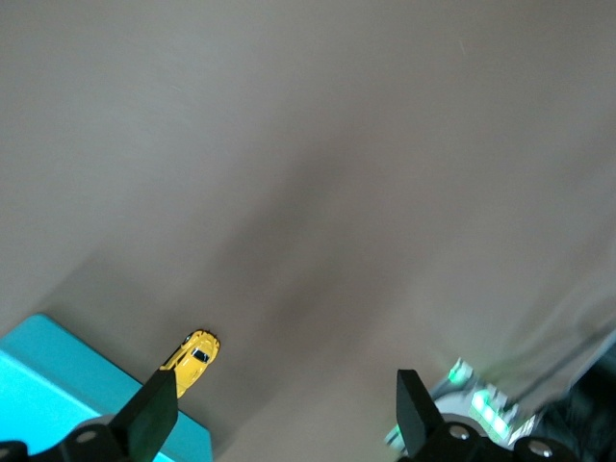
Camera distance of the point at x=539, y=189 in cm? Tell me briefly.
58.6 cm.
What's the depth of the point at x=283, y=300 in this frame in cm? Tell me briefly.
Estimated at 53.5 cm.
Depth to the point at x=153, y=54, please. Report lengths in cm. Tell me briefly.
I'd estimate 41.6 cm.
The point at x=11, y=274 is how far from the point at x=150, y=448 in cm? Tell me briefly.
Approximately 43.9 cm.
Is the point at x=150, y=448 more in the foreground than the point at x=11, y=274? Reply YES or NO.
YES
camera to the point at x=321, y=331 distance pls
Report lengths in cm. Tell me briefly.
It's about 56.3 cm away.
Estimate depth: the point at x=212, y=313. Report lengths in cm. Tell me briefly.
Maybe 51.5 cm.
